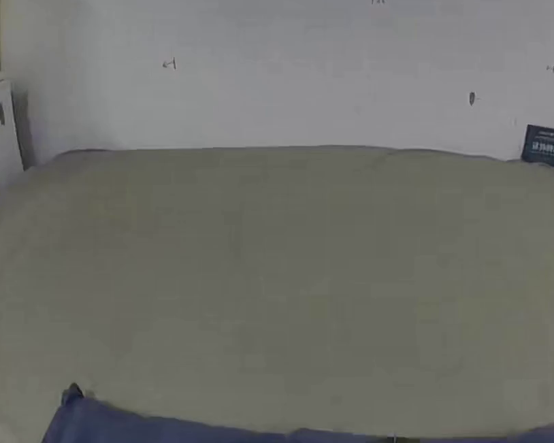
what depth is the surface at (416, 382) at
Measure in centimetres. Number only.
32.0

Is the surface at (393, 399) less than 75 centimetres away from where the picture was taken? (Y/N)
Y

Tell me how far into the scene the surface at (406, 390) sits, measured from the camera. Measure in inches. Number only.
12.3

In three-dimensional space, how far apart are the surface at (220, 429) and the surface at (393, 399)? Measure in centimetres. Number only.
15.5

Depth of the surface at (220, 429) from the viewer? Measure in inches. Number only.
11.4

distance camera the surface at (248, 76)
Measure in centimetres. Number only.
119.2

